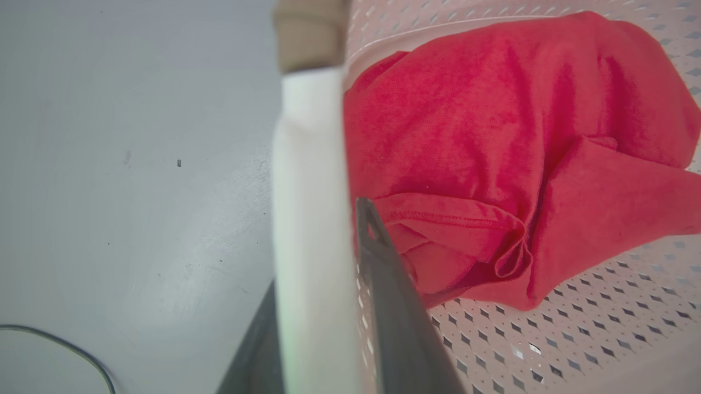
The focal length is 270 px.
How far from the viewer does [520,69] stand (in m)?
0.20

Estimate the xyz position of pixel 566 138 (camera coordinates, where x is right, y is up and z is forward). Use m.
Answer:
(0.173, 0.040, 0.209)

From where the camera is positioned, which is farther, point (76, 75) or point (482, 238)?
point (76, 75)

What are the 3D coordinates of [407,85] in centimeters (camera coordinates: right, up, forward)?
(4.3, 7.6, 19.7)

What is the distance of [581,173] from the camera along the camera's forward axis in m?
0.20

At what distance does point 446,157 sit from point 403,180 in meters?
0.04

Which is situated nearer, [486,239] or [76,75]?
[486,239]

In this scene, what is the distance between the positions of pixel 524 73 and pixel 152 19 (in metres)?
0.47

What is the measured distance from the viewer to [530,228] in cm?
21.5

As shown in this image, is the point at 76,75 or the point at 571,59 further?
the point at 76,75

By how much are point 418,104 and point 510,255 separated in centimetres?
14.0

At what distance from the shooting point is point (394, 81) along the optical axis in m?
0.20

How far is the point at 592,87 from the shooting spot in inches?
7.71

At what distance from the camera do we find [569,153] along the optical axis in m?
0.20

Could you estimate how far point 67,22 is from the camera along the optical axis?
352mm

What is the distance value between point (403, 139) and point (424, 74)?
0.05m

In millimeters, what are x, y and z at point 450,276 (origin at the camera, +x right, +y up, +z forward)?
(79, -69, 206)

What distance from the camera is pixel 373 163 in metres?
0.20

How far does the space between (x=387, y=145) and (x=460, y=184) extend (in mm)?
67

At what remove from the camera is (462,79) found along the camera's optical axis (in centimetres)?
19.9

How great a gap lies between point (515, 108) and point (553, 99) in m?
0.03
